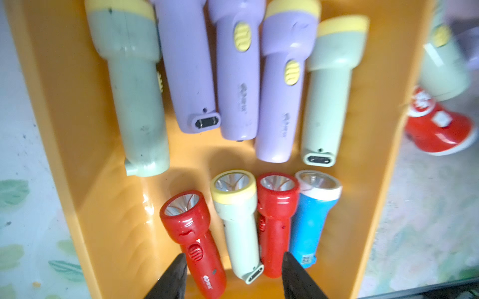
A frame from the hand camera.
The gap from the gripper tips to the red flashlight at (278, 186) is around 9.2 cm.
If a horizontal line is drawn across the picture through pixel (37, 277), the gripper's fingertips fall above it.
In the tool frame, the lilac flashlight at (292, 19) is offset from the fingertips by 4.3 cm right, 11.9 cm up and 9.3 cm forward.
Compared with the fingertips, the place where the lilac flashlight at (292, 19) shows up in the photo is higher.
